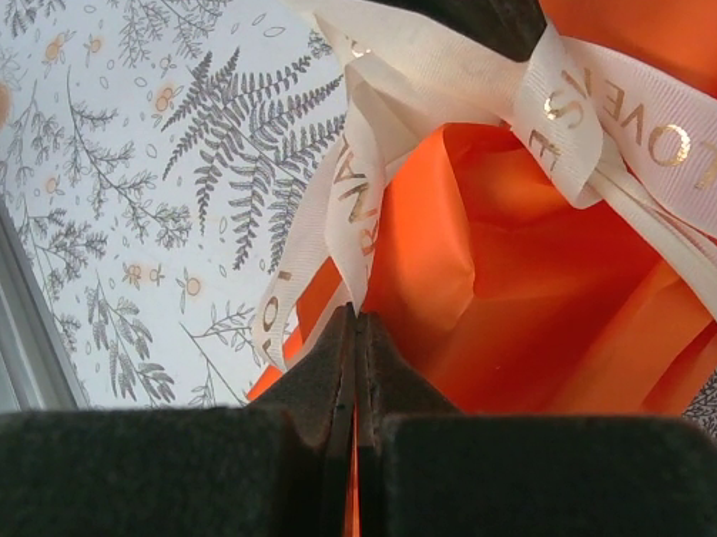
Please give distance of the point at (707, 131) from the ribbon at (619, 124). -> about 1.8 centimetres
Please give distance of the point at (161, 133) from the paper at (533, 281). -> about 23.4 centimetres
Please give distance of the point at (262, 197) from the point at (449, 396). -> about 15.4 centimetres
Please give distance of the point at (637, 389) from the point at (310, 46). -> about 20.8 centimetres
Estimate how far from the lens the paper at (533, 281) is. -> about 13.6 centimetres
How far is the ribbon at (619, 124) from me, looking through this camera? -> about 12.6 centimetres
